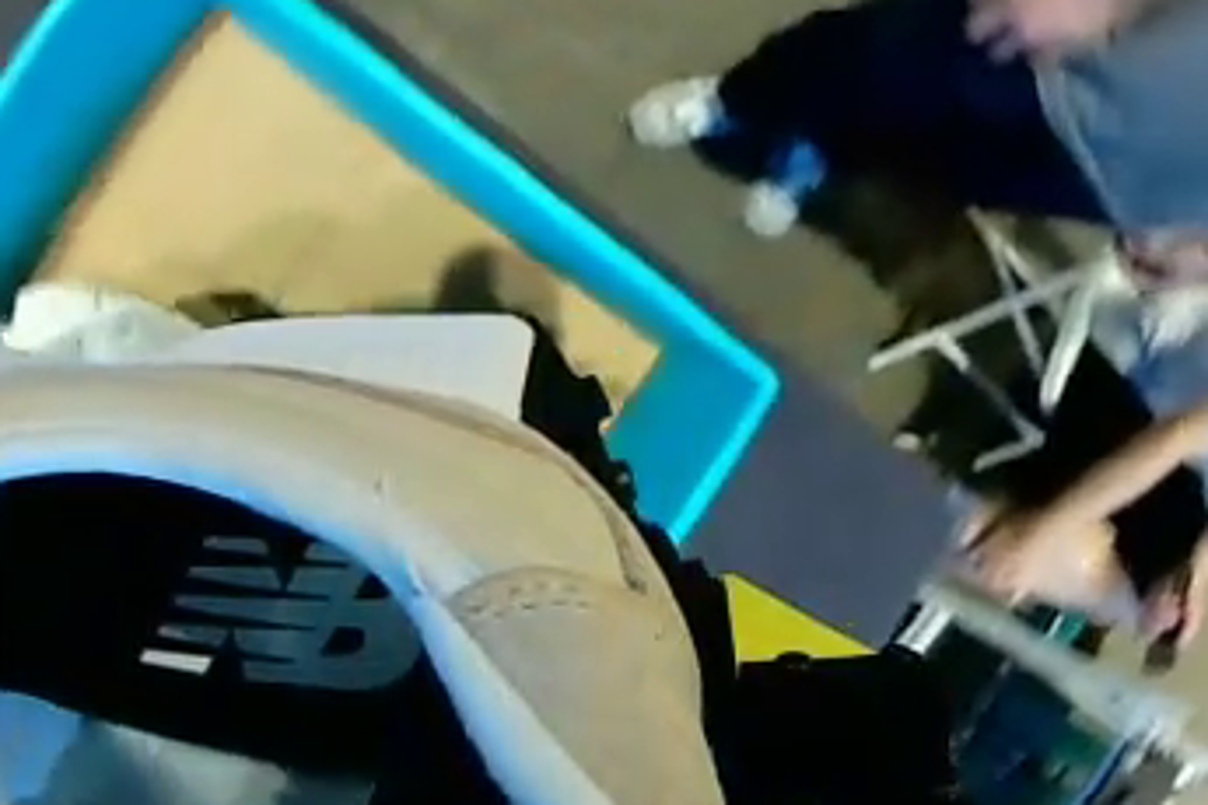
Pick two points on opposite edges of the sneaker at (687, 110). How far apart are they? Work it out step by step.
Real size ≈ 14.8 cm
Endpoints: (633, 124), (718, 103)
Size in the image = √((718 - 633)² + (124 - 103)²) = 88 px
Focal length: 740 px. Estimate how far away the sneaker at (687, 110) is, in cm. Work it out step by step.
Distance = focal length · real size / size in the image = 740 · 14.8 / 88 = 124.5 cm
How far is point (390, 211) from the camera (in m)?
0.400
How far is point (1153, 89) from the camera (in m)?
0.494
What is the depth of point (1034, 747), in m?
1.091
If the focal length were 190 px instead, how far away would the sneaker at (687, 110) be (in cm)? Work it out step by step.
Distance = focal length · real size / size in the image = 190 · 14.8 / 88 = 32.0 cm
